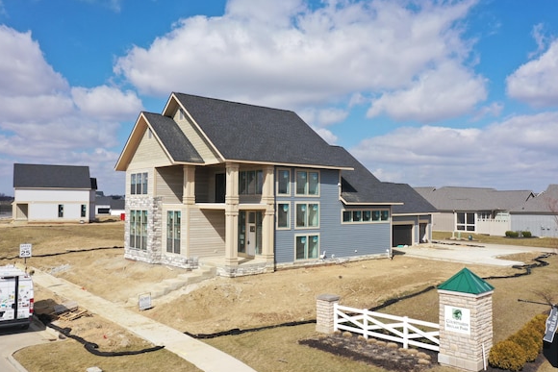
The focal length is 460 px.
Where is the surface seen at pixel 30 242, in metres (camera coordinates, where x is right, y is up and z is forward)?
(-25.71, -5.87, 47.41)

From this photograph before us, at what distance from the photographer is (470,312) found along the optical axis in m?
12.6

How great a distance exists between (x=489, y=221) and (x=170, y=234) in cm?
4581

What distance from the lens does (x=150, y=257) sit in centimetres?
3167

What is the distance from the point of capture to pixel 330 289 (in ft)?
77.4

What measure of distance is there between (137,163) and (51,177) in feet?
157

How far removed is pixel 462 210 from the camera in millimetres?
62666

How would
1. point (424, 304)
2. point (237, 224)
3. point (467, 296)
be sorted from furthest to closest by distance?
point (237, 224) → point (424, 304) → point (467, 296)

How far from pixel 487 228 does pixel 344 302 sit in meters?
45.9

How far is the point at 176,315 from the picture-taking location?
2054cm

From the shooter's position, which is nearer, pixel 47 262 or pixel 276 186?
pixel 276 186

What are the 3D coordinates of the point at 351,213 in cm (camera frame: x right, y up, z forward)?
(539, -207, 3386)

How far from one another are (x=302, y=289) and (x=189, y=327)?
7.01m

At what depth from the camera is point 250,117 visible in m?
32.7

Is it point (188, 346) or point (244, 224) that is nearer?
point (188, 346)

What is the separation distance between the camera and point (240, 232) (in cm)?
3115

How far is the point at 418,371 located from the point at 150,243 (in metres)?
23.0

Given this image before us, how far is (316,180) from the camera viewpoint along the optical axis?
3150 centimetres

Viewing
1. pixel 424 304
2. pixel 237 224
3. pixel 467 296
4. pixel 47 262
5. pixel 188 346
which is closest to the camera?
pixel 467 296

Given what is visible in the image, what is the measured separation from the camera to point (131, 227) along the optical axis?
113 feet

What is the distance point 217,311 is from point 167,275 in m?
8.56

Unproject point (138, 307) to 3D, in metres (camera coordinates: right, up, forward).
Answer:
(-6.97, -5.99, 22.62)
